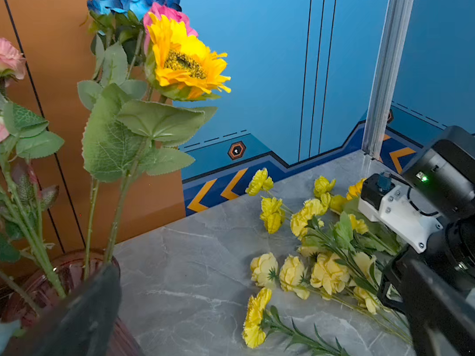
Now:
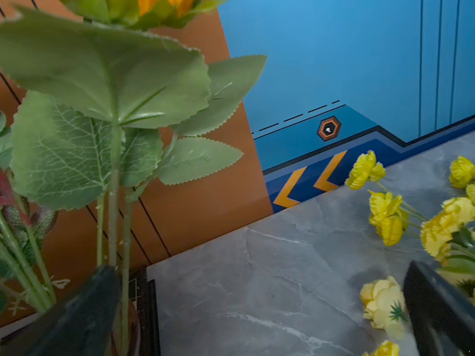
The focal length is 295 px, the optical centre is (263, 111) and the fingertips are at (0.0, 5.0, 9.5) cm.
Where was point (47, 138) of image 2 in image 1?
[102, 141]
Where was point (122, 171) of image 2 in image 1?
[138, 163]
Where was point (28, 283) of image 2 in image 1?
[32, 241]
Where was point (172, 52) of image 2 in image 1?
[195, 112]
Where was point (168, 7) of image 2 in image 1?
[197, 96]
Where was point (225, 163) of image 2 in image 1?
[183, 164]
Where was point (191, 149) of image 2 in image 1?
[166, 155]
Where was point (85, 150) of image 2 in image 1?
[119, 150]
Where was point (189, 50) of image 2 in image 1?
[201, 112]
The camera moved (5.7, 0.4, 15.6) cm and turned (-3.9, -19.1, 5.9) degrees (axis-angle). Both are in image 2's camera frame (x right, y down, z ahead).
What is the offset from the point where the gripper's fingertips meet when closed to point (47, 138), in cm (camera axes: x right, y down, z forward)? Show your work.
In image 1: (102, 141)
Lens distortion: small
Corrected for the turn = (102, 141) rotated by (3.9, 19.1, -5.9) degrees = (216, 128)
Parallax in x = 216 - 47 = 169 px
Pixels from centre = 216 - 263 = -47 px
Depth = (focal length · move right - pixels from centre · move ahead) / parallax = (295 · 5.7 - (-47) · 15.6) / 169 = (1681.5 - (-733.2)) / 169 = 2414.7 / 169 = 14.3 cm
Right of the camera = (x - centre x) · depth / focal length = (47 - 263) · 14.3 / 295 = -10.5 cm
Down from the camera = (y - centre y) · depth / focal length = (138 - 111) · 14.3 / 295 = 1.3 cm
Offset = (right, down, depth) - fingertips = (-10.5, 1.3, 14.3) - (0.0, 5.0, 9.5) = (-10.5, -3.7, 4.8) cm
Between the fingers? no
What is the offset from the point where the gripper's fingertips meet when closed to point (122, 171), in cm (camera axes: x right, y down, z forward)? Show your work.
In image 1: (138, 163)
Lens distortion: small
Corrected for the turn = (138, 163) rotated by (3.9, 19.1, -5.9) degrees = (248, 146)
Parallax in x = 248 - 122 = 126 px
Pixels from centre = 248 - 263 = -15 px
Depth = (focal length · move right - pixels from centre · move ahead) / parallax = (295 · 5.7 - (-15) · 15.6) / 126 = (1681.5 - (-234)) / 126 = 1915.5 / 126 = 15.2 cm
Right of the camera ≈ -7.3 cm
Down from the camera ≈ 2.9 cm
Offset = (right, down, depth) - fingertips = (-7.3, 2.9, 15.2) - (0.0, 5.0, 9.5) = (-7.3, -2.1, 5.7) cm
Between the fingers? no
